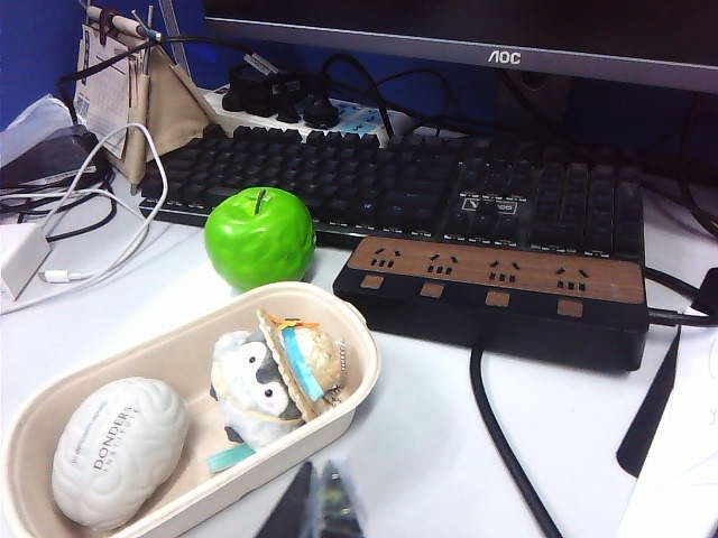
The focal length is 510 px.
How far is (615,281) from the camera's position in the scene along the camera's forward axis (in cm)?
32.3

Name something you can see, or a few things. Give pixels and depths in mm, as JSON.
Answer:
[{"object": "white brain-shaped squeeze toy", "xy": [119, 447], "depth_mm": 245}, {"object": "brown-backed plush toy", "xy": [276, 376], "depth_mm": 264}, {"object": "black keyboard", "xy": [425, 185], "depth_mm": 425}, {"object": "power strip", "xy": [494, 298], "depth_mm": 323}, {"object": "green apple", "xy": [259, 237], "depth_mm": 349}]

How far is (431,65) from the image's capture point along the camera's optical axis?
0.552 meters

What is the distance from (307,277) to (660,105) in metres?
0.356

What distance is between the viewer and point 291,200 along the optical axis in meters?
0.370

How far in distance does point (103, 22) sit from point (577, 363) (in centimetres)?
55.5

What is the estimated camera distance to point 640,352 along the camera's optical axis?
29.9 cm

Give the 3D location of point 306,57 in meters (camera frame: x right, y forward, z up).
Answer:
(-0.069, 0.606, 0.249)

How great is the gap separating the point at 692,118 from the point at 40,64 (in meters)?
0.698

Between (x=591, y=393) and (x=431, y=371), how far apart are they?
9.6 centimetres

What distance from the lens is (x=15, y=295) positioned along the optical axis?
0.407 meters

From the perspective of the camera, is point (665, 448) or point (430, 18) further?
point (430, 18)

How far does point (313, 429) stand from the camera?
0.244 meters

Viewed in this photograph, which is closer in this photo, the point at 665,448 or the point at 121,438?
the point at 121,438

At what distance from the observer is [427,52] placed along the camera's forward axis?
1.328ft

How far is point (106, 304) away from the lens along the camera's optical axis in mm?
398

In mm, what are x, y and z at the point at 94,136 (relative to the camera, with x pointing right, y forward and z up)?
(-291, 551, 141)

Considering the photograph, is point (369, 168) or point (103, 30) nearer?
point (369, 168)
